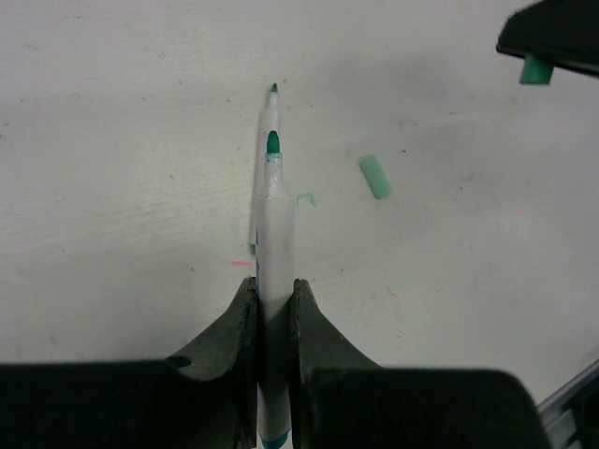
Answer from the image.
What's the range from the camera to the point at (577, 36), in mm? Approximately 145 mm
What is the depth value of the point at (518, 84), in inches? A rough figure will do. Approximately 14 in
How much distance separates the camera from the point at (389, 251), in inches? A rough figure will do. Approximately 11 in
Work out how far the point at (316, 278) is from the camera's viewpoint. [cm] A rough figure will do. Approximately 24 cm
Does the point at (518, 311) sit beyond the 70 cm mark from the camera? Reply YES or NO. NO
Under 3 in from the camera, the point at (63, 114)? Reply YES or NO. NO
